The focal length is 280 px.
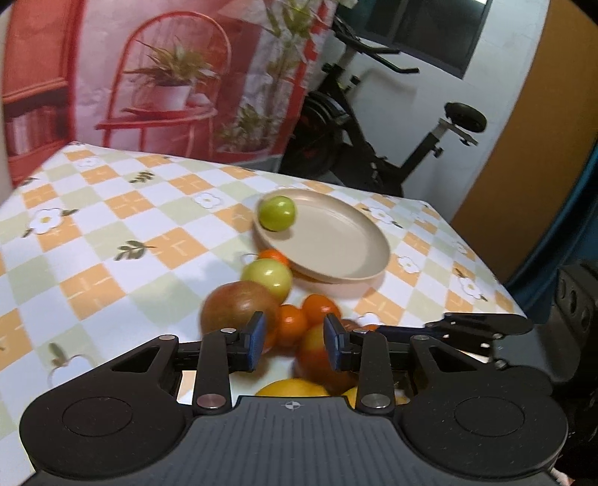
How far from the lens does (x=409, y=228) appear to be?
518 millimetres

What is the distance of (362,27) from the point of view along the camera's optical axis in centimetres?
130.2

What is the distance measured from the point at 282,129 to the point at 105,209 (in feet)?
3.663

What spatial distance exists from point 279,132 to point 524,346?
1315mm

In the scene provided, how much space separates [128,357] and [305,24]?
50.67 inches

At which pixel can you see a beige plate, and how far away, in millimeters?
(336,246), 386 millimeters

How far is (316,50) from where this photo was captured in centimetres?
104.0

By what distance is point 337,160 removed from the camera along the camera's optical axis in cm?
139.4

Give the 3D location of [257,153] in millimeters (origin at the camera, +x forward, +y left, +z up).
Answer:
(1241, 166, 462)

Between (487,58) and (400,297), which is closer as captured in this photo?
(400,297)

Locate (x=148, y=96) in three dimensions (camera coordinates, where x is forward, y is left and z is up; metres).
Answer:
(0.652, 0.426, 0.461)

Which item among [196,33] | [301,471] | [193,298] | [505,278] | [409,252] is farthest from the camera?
[505,278]

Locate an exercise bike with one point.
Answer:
[374, 149]

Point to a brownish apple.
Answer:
(239,307)

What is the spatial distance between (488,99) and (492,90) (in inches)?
2.32

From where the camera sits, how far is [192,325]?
23.2cm

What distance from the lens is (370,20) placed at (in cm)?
126.1

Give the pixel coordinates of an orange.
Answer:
(273, 255)

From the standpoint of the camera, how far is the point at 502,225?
29.60 inches

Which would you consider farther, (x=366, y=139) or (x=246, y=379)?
(x=366, y=139)

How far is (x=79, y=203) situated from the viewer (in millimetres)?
293
